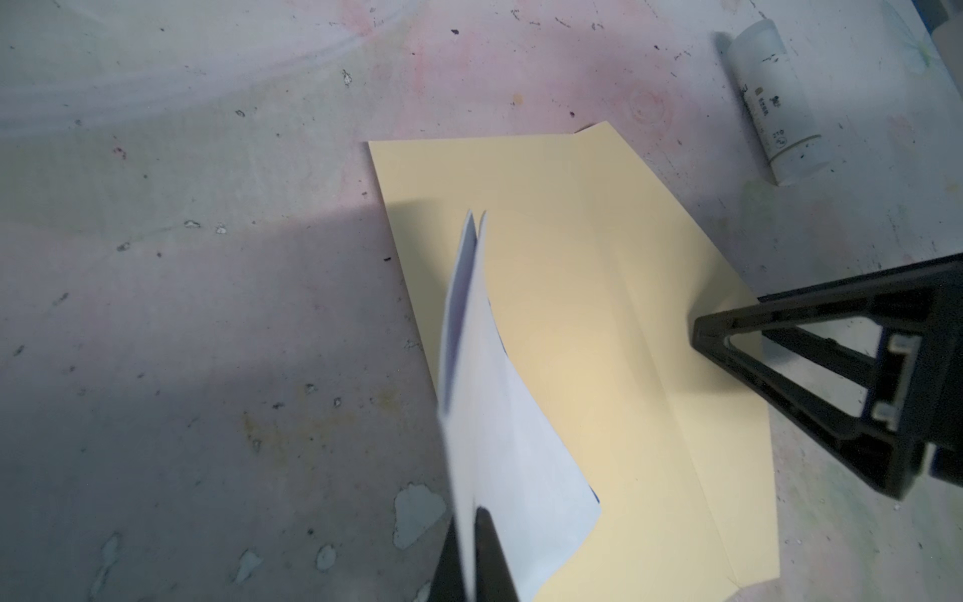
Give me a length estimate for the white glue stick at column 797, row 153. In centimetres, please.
Probably 10 cm.
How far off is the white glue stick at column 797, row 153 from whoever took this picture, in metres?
It's roughly 0.21 m from the lens.
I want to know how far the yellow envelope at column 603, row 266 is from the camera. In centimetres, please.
17 cm from the camera.
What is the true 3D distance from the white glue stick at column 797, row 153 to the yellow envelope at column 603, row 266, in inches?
Estimated: 6 in.
